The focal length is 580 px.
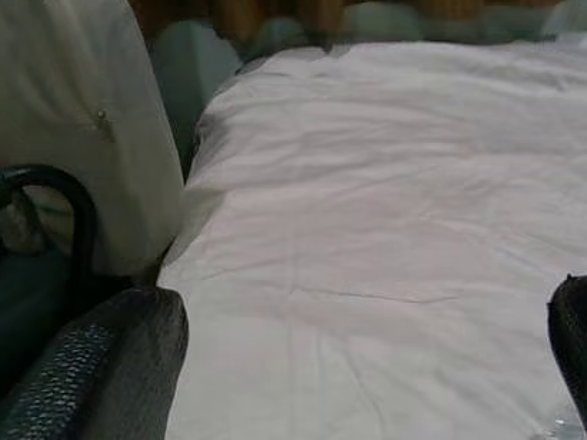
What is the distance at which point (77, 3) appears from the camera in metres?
0.50

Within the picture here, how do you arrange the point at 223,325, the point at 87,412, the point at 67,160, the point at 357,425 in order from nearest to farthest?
the point at 87,412 → the point at 357,425 → the point at 223,325 → the point at 67,160

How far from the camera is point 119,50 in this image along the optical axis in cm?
52.2

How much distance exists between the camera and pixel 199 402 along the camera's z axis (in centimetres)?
41.4

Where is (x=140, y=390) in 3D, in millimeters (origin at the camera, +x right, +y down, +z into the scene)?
(-21, 23, 78)

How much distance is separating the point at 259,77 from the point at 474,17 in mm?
328

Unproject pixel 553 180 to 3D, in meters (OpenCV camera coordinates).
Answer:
(0.271, -0.041, 0.590)

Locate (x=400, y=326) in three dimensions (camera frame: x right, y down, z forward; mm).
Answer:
(83, 83, 445)

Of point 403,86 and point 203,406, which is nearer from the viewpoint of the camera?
point 203,406

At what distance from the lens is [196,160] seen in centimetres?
75.9

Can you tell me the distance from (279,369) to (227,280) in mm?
125

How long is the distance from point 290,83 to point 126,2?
13.93 inches

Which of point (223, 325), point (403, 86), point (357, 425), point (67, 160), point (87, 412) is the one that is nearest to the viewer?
point (87, 412)

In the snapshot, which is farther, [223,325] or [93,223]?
[93,223]

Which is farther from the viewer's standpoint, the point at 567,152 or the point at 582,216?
the point at 567,152

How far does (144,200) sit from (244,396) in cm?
23.5

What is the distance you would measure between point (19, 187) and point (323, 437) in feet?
1.19

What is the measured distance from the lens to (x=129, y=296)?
93 millimetres

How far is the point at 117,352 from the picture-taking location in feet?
0.24

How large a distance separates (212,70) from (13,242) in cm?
40.2

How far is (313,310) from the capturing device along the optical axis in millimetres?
474

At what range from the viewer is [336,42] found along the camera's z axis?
2.939ft

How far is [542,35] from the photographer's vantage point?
90.0cm
